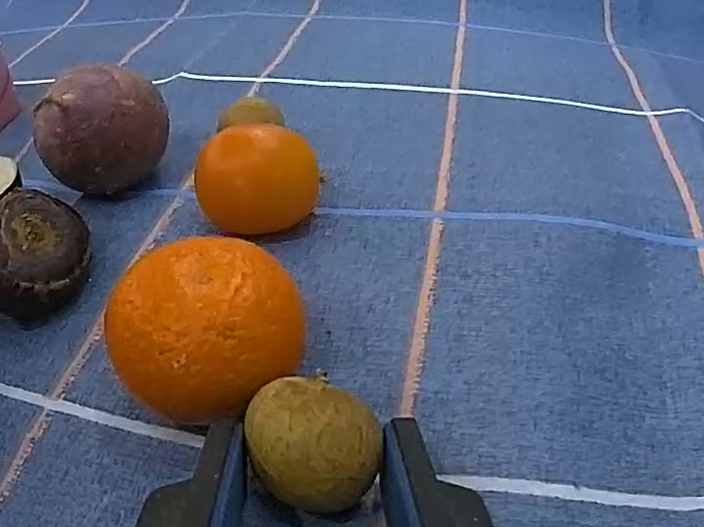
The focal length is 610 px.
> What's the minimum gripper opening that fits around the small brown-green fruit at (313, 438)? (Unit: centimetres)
Best guess: 2.5 centimetres.
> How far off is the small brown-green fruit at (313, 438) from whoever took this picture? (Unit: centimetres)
10.6 centimetres or so.
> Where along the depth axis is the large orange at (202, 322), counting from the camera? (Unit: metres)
Around 0.124 metres.
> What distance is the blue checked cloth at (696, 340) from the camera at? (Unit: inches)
About 5.6 inches from the camera.
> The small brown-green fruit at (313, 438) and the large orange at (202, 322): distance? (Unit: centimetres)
Around 3.4 centimetres.
